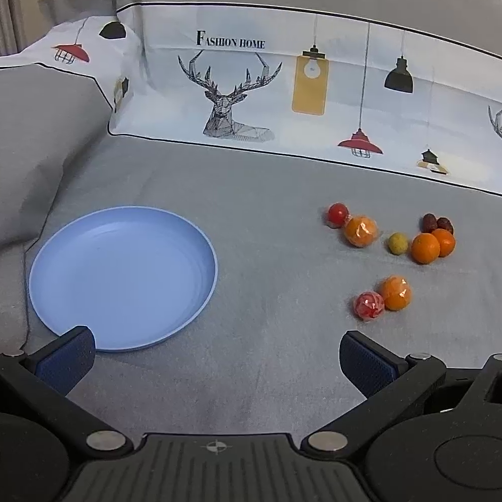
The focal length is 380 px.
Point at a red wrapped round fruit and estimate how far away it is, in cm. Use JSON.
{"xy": [368, 306], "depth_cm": 35.4}
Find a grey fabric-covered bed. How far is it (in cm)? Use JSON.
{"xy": [272, 359], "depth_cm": 33.5}
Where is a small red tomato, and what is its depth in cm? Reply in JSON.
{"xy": [337, 213], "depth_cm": 46.4}
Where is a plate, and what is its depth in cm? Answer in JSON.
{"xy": [123, 277], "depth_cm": 39.8}
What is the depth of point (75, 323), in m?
0.350
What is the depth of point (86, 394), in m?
0.303
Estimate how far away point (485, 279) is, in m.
0.399
